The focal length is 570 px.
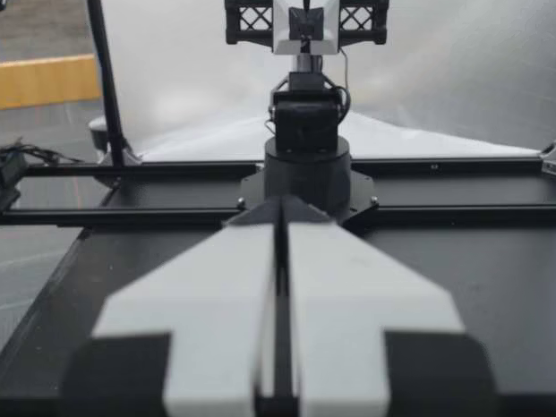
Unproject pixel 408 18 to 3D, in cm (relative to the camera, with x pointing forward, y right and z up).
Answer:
(110.5, 25.2, 36.7)

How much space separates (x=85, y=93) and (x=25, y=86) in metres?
0.269

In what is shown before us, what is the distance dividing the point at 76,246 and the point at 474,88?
781 millimetres

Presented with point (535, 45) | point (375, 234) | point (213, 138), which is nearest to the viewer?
point (375, 234)

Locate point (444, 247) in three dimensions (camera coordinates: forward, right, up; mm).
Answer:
(748, 218, -51)

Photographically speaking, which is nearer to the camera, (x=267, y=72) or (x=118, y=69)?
(x=118, y=69)

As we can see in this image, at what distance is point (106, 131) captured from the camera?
3.545 ft

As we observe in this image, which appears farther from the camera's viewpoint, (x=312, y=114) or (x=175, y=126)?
(x=175, y=126)

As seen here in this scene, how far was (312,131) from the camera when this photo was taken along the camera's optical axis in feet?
2.080

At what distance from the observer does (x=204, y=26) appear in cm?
108.9

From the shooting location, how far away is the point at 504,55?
1.046m

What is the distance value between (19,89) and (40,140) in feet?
1.628

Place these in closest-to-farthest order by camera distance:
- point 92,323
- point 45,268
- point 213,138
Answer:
point 92,323 → point 213,138 → point 45,268

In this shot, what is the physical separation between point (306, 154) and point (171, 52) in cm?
54.4

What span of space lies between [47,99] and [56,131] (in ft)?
1.296

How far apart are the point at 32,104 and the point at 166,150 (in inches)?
76.73

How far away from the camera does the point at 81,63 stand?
2.716 metres

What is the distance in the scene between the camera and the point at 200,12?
1073 millimetres

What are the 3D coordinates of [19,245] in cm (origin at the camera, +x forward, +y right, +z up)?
(173.6, -79.1, -11.4)

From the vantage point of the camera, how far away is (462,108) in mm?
1122

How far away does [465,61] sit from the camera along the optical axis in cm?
108.5

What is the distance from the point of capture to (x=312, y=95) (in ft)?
2.039

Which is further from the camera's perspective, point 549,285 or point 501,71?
point 501,71
